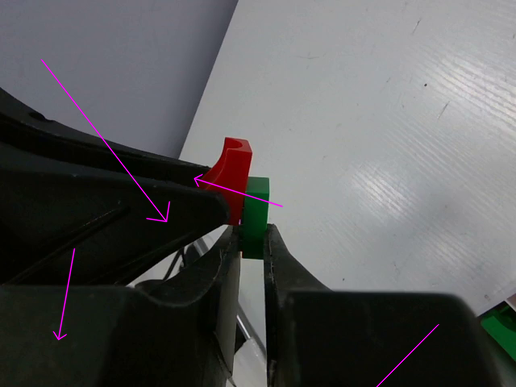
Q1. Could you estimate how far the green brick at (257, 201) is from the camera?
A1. 127 mm

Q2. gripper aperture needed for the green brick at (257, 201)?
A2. 11 mm

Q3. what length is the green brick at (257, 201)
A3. 35 mm

